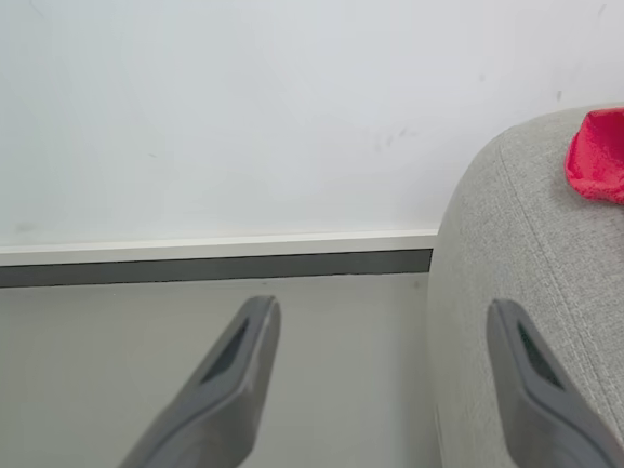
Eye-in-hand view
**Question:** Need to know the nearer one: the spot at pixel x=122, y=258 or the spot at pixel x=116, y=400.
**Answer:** The spot at pixel x=116, y=400.

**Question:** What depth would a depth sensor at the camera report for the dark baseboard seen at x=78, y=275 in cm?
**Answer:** 79.0 cm.

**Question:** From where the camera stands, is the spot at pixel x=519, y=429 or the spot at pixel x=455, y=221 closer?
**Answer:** The spot at pixel x=519, y=429.

